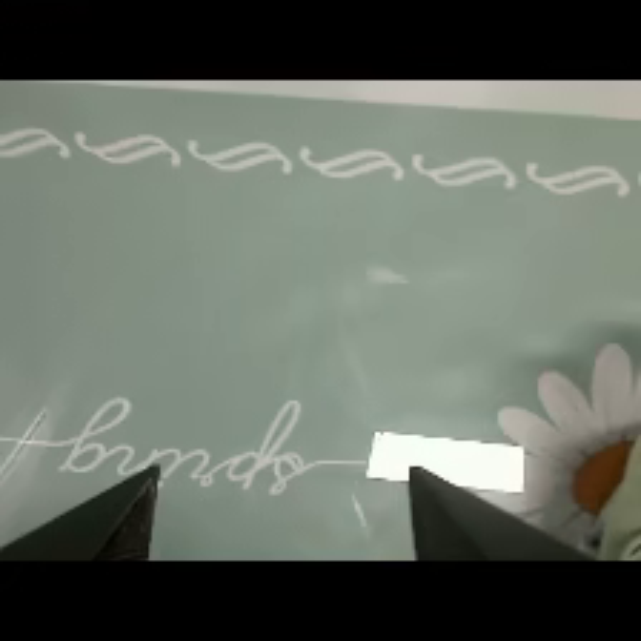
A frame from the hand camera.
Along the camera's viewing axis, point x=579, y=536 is 29.2cm out.
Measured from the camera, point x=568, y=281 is 24.9cm away.
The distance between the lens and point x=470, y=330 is 25.9cm.
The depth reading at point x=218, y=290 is 25.5cm.
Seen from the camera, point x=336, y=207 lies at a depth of 23.9cm.
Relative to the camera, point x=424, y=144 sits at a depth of 22.9cm.
